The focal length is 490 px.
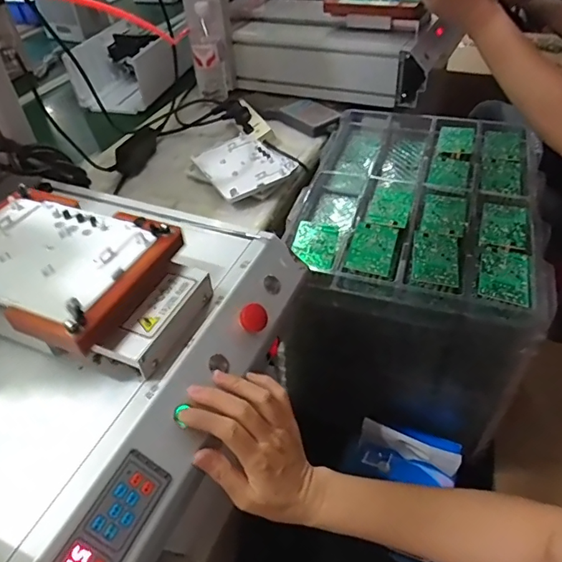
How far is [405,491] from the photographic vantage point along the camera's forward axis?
452 mm

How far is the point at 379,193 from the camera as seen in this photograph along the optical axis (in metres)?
0.768

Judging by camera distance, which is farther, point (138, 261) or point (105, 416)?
point (138, 261)

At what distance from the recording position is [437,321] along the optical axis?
0.630 meters

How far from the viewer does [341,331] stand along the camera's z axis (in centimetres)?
69.7

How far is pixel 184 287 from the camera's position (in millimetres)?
475

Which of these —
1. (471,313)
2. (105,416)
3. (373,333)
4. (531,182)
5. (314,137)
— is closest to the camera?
(105,416)

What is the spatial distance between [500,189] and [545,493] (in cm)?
51.3

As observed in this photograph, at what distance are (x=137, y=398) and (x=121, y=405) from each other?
15mm

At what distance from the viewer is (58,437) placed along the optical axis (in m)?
0.403

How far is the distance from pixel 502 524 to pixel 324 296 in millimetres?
339

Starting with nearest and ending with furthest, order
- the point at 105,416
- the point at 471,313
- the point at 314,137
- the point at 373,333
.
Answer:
the point at 105,416, the point at 471,313, the point at 373,333, the point at 314,137

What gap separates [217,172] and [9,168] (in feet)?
1.133

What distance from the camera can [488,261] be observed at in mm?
635

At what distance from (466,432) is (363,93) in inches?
27.41

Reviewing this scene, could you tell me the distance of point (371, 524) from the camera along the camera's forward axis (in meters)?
0.444

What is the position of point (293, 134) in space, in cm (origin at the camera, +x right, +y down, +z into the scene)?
(2.5, -30.4, 100.8)

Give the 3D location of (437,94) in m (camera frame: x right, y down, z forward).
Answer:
(0.445, -0.532, 1.389)

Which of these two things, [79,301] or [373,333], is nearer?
[79,301]

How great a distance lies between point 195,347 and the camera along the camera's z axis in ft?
1.508

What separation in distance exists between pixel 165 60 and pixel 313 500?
0.987m

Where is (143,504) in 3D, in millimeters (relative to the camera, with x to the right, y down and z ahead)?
(-107, 175, 378)

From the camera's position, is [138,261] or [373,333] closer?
[138,261]
